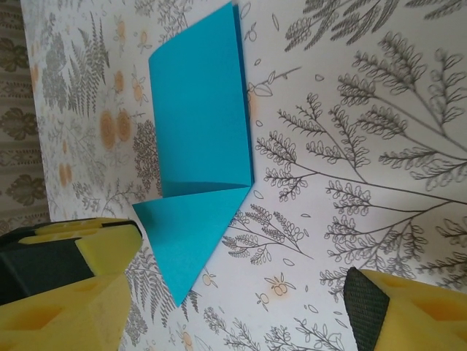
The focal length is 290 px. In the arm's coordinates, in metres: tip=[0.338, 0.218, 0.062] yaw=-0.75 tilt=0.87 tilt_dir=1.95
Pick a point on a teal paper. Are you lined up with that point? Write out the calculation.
Teal paper: at (197, 74)
Spot straight below the gripper: (320, 245)
Error right in the image ≈ -0.080 m
Error up in the image ≈ 0.088 m
Image right, in the arm's axes = (cos(yaw), sin(yaw)) = (cos(-0.75), sin(-0.75)) = (0.732, -0.682)
Image up, in the arm's axes = (-sin(yaw), cos(yaw)) = (0.682, 0.732)
Move = error right · image right + error up · image up = -0.080 · (0.732, -0.682) + 0.088 · (0.682, 0.732) = (0.001, 0.119) m
New position = tip + move = (0.338, 0.218) + (0.001, 0.119) = (0.339, 0.337) m
Distance to move = √(0.001² + 0.119²) = 0.119 m
Lined up (within 0.02 m)? 0.119 ≥ 0.02, so no
